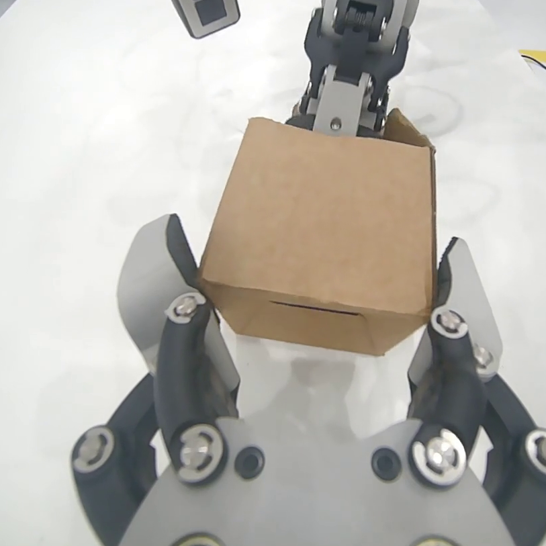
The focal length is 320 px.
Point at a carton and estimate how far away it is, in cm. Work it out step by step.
Pixel: (327, 213)
Edges: (210, 231), (435, 241)
Size in pixels = sqrt((435 - 210)^2 + (241 - 231)^2) = 225 px
Actual size ≈ 8.0 cm
Distance from the camera = focal length * actual size / size in pixels = 320 * 8.0 / 225 = 11.4 cm
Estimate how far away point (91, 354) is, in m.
0.165
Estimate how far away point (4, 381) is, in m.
0.154
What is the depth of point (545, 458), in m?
0.066
